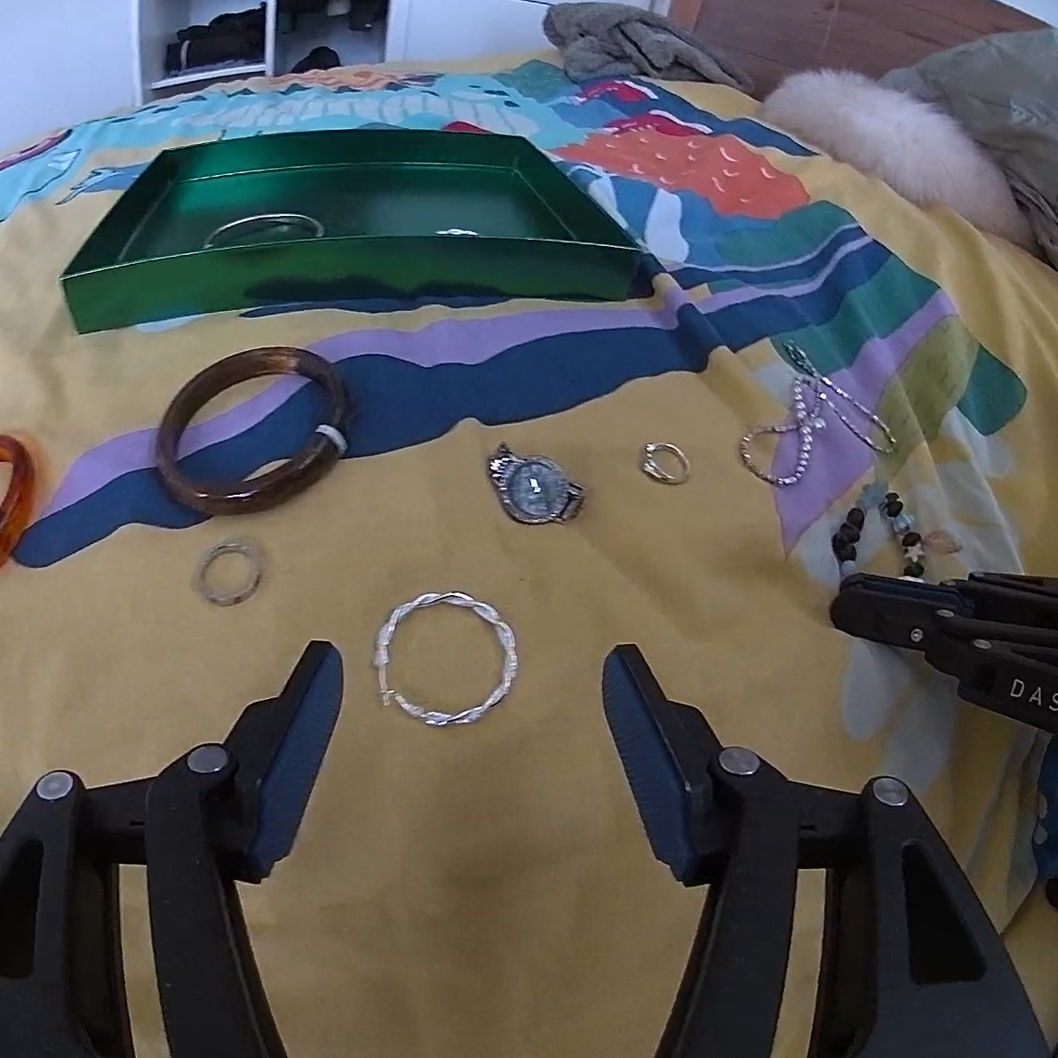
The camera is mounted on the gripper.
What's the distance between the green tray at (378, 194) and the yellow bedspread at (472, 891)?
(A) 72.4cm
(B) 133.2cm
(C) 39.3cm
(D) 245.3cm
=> C
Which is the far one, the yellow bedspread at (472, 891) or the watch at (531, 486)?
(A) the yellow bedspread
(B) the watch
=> B
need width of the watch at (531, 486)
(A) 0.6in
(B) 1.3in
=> B
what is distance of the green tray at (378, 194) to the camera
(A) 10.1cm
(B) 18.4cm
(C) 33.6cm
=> C
